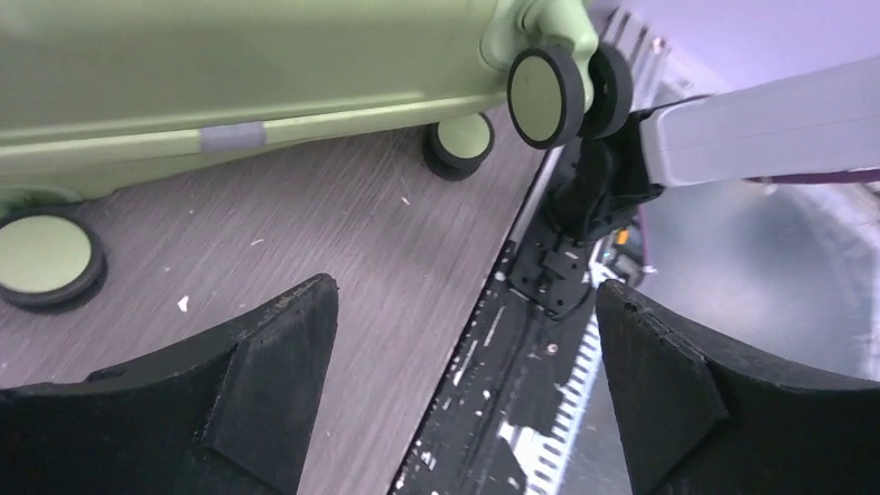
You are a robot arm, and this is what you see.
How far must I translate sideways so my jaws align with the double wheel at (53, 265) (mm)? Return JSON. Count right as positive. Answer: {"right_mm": -238}
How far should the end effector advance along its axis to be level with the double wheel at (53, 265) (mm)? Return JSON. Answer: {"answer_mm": 77}
